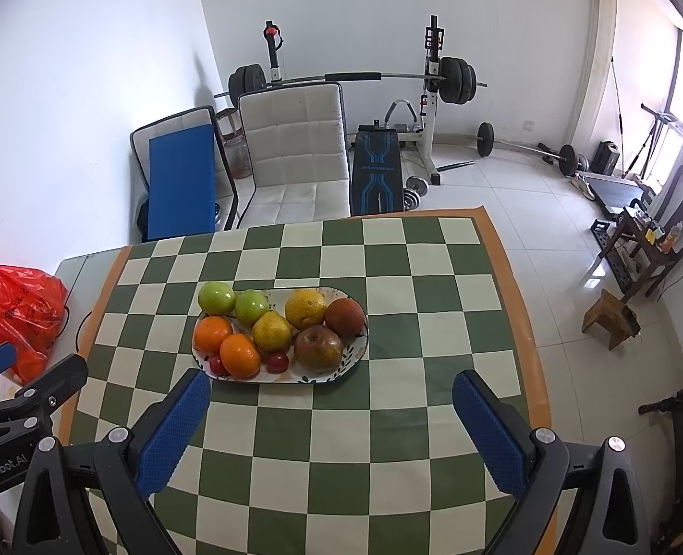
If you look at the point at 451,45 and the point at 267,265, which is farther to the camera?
the point at 451,45

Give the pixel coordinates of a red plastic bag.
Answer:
(15, 308)

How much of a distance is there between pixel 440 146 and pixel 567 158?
117.1cm

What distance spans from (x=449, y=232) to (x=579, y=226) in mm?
1796

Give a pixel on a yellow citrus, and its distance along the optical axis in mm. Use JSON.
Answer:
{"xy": [305, 307], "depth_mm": 396}

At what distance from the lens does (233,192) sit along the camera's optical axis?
1166mm

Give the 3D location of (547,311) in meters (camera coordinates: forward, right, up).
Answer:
(1.206, 1.024, -0.159)

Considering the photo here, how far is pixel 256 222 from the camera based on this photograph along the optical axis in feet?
3.381

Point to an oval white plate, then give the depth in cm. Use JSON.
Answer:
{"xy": [354, 354], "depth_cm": 39.6}

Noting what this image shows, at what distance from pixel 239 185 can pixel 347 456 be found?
6.279ft

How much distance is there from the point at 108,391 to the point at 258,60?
2.124 meters

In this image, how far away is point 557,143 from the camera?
6.540 ft

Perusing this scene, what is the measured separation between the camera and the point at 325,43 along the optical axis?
1509mm

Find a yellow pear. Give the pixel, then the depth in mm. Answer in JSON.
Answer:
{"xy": [272, 330], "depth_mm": 379}

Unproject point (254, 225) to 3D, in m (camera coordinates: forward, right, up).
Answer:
(1.021, -0.309, 0.187)

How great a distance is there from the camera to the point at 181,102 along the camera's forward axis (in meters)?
1.259

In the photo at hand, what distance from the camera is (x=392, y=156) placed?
1662 mm

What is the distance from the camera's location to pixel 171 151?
919mm

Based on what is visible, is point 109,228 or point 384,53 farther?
point 384,53

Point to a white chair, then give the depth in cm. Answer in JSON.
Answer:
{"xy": [294, 148], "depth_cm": 106.0}

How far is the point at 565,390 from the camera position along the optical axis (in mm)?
962

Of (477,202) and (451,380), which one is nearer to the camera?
(451,380)
